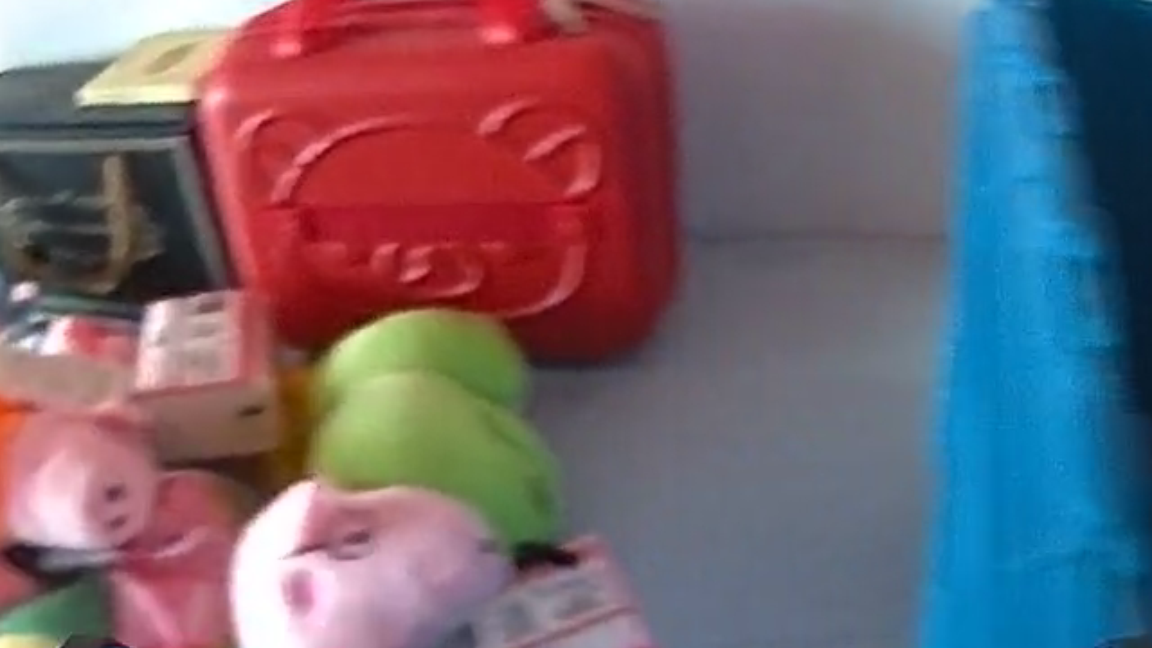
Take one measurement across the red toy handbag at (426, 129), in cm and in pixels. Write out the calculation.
Physical size ≈ 29.9 cm
Opposite edges: (200, 129), (674, 129)
Size in the image = 674 − 200 = 474 px
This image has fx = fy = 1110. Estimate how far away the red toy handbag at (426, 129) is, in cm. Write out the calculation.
Depth = focal length × physical size ÷ size in the image = 1110 × 29.9 ÷ 474 = 70.0 cm
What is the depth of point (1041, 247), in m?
0.317
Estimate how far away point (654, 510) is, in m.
0.649
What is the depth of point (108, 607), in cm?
50.4
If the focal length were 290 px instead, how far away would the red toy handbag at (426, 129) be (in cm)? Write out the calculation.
Depth = focal length × physical size ÷ size in the image = 290 × 29.9 ÷ 474 = 18.3 cm
